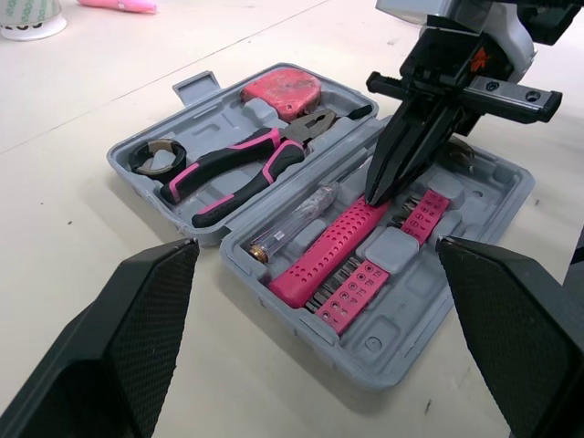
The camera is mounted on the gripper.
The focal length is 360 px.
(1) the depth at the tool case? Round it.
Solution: 7 in.
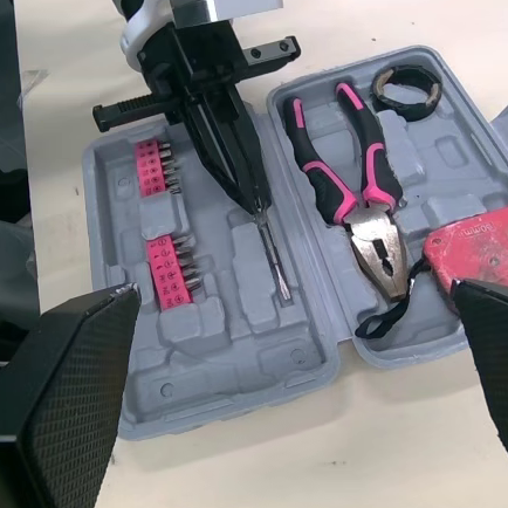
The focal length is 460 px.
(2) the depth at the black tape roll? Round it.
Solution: 12 in.
